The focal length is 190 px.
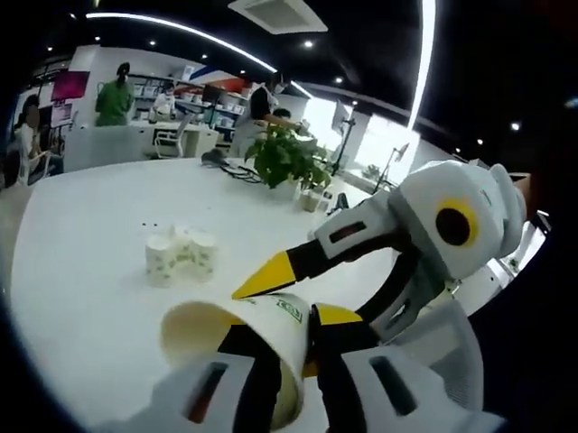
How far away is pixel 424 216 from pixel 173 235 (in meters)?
0.391

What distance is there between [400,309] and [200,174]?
933 mm

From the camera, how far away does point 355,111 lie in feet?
16.495

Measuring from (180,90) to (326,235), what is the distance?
5590 mm

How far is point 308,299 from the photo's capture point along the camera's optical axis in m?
0.386

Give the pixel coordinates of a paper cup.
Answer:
[267,317]

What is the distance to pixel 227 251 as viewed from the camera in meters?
0.438

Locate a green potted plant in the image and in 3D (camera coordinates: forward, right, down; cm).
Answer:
[287, 154], at (72.3, -2.4, -24.5)

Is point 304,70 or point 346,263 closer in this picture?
point 346,263

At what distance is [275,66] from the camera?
3.831 meters

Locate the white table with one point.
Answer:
(81, 262)

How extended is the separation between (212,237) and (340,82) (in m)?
5.341

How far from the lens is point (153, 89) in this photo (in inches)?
112.46

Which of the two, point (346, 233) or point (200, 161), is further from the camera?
point (200, 161)

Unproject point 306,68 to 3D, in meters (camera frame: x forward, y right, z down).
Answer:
(3.760, 0.321, -3.779)

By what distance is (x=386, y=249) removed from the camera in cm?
76.3

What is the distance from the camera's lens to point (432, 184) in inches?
3.32

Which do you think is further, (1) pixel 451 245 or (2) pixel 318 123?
(2) pixel 318 123

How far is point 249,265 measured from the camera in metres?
0.423

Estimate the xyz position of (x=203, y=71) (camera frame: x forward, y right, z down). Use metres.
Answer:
(3.723, -2.508, -4.051)
